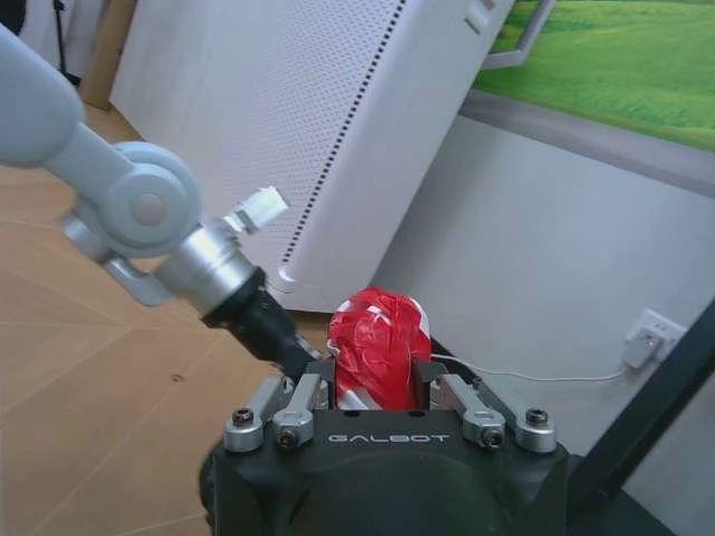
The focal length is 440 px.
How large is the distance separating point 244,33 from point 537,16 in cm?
87.9

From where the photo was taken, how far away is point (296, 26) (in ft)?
3.59

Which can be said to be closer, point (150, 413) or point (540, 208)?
point (150, 413)

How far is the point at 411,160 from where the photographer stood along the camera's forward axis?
1054 millimetres

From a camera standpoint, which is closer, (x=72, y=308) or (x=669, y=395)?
(x=669, y=395)

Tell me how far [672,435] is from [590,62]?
2.933 ft

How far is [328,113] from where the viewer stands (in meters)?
0.96

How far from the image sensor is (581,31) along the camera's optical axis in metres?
1.14

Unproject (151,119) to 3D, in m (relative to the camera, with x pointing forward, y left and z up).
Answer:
(1.907, 0.903, 0.653)

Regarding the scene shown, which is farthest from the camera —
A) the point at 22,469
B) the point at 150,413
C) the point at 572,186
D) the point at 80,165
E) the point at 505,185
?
the point at 505,185

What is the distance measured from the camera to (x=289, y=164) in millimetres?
1034

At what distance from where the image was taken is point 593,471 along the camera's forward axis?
0.71 metres

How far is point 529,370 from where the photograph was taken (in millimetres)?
1104

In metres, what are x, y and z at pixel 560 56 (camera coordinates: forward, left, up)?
(1.172, -0.543, 0.565)

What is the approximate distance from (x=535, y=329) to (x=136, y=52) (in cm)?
232.5

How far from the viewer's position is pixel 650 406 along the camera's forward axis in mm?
688

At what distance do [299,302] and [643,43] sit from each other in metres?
1.02
